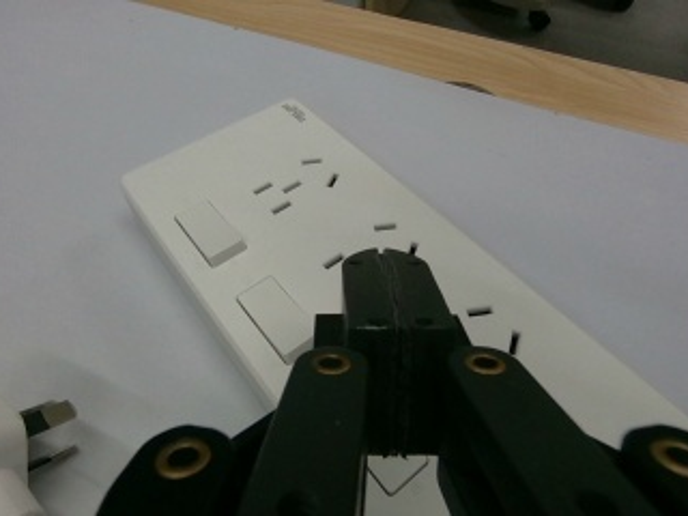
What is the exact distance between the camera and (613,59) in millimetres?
1404

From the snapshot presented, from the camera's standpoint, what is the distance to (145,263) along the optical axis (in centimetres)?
18.6

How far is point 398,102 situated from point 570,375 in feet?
0.552

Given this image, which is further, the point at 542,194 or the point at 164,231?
the point at 542,194

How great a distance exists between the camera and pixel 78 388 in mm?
155

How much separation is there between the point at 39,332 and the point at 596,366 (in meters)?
0.186

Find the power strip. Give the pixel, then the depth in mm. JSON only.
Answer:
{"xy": [317, 231], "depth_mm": 163}

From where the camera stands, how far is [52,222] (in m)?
0.199

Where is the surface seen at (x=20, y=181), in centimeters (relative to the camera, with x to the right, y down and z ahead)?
(-15.1, -3.6, 21.4)

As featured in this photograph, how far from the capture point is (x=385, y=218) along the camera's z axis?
16.6cm

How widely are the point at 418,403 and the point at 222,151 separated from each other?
143mm

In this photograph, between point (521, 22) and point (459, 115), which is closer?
point (459, 115)

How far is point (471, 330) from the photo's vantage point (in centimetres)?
13.9

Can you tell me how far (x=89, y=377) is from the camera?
0.515 ft

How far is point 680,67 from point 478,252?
1.641 m

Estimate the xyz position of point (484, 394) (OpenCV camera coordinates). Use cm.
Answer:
(2.0, 1.9, 6.5)

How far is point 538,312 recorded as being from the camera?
0.469 feet

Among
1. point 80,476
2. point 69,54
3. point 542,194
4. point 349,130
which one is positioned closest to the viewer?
point 80,476
